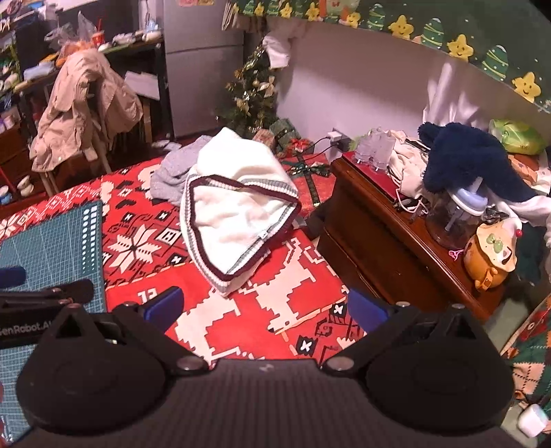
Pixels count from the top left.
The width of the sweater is 19.6 cm.
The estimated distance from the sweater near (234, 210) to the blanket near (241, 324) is 15.3 cm.
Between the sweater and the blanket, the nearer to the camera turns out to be the blanket.
